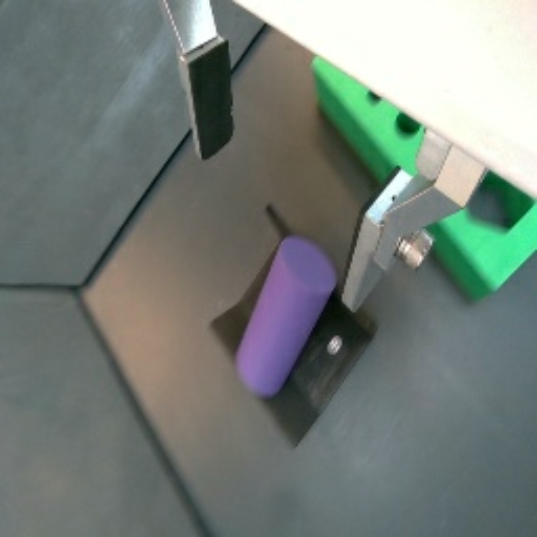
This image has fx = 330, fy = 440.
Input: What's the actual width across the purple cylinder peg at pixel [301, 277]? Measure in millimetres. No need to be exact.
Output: 45 mm
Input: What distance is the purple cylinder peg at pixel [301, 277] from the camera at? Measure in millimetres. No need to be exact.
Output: 243 mm
